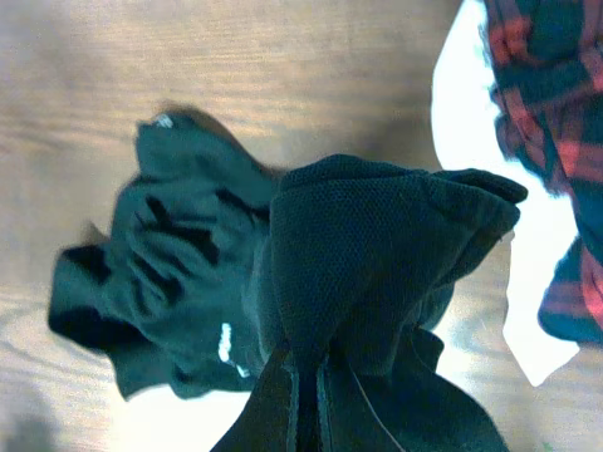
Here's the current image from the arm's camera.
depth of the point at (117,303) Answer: approx. 0.410 meters
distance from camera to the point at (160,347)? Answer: approx. 0.422 meters
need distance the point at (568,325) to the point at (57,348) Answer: approx. 0.527 meters
